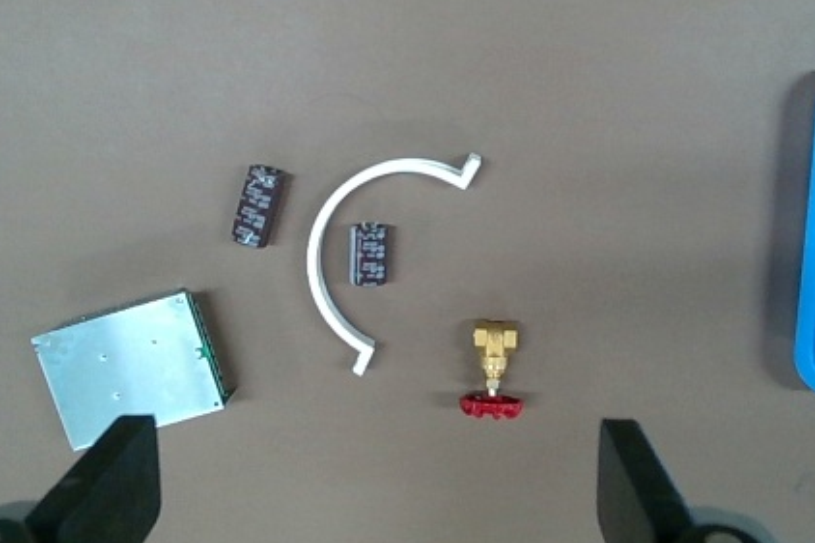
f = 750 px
(1) Fingertips to the curved clip at <404, 167>, what's the distance (centimeters)?
Solution: 42.7 cm
